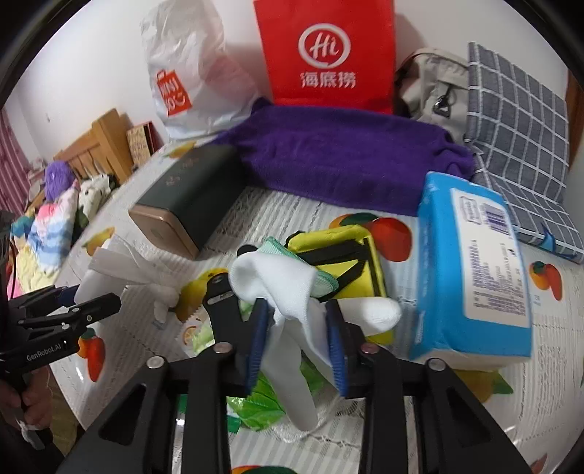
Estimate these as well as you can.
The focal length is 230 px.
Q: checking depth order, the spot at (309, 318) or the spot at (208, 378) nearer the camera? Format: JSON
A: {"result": "spot at (208, 378)"}
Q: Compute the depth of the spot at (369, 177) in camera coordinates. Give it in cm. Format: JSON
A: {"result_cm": 20.4}
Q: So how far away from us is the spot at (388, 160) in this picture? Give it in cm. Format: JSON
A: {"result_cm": 27.2}
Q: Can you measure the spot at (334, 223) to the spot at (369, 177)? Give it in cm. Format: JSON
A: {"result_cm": 5.8}
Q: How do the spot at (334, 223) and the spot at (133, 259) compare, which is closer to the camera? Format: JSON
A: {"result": "spot at (133, 259)"}
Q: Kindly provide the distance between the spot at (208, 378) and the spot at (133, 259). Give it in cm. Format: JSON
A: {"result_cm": 14.2}
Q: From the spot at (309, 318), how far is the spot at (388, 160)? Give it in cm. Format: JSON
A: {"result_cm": 26.1}
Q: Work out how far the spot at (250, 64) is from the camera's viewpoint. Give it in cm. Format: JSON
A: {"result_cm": 38.9}
